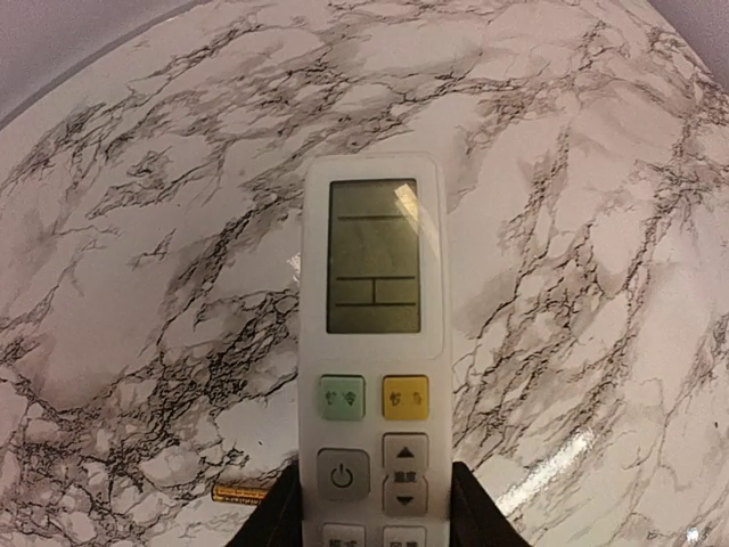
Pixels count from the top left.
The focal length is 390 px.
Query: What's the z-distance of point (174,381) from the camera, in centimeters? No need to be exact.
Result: 19 cm.
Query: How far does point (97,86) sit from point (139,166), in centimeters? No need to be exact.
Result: The distance is about 11 cm.
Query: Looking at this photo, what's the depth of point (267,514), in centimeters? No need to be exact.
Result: Close to 7 cm.
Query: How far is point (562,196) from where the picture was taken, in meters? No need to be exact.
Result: The depth is 0.25 m.
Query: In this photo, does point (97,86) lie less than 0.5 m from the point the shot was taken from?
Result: yes
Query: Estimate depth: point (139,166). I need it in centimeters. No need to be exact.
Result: It's roughly 22 cm from the lens.
